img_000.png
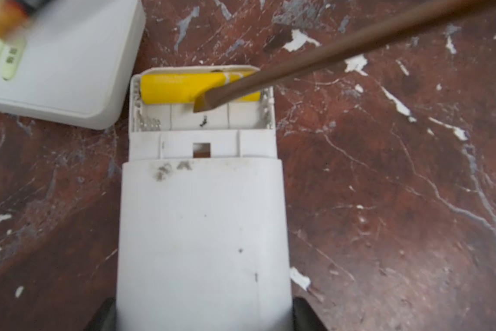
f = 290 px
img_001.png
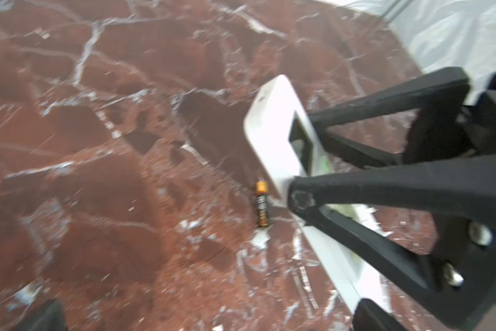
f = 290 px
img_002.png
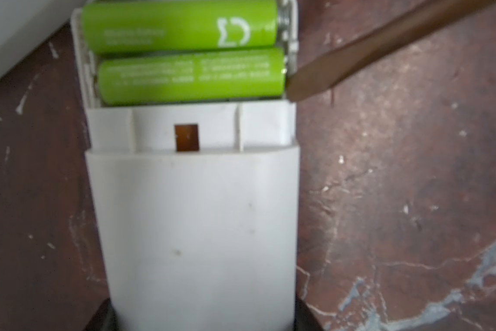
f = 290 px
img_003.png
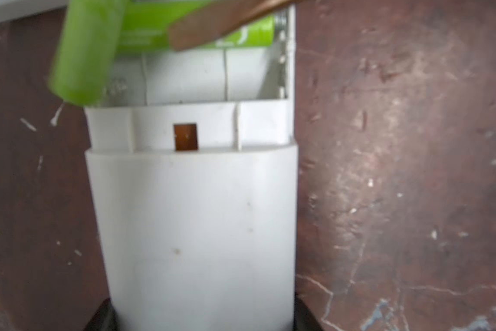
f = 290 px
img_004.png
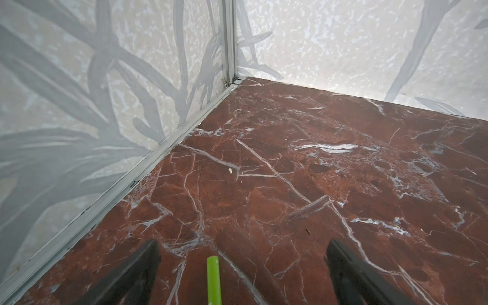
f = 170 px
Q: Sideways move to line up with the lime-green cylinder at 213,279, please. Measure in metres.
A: Left 0.023 m.
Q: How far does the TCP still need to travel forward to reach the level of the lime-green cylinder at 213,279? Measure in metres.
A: 0.021 m.
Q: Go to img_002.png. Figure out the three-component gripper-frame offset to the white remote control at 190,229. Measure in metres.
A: Left 0.004 m, then up 0.039 m, then back 0.004 m.
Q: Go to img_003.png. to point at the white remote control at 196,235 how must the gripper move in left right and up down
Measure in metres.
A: Left 0.003 m, then up 0.037 m.
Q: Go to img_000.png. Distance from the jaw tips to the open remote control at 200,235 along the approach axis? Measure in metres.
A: 0.006 m.
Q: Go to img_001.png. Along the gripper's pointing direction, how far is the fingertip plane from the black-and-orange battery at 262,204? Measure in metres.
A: 0.157 m.
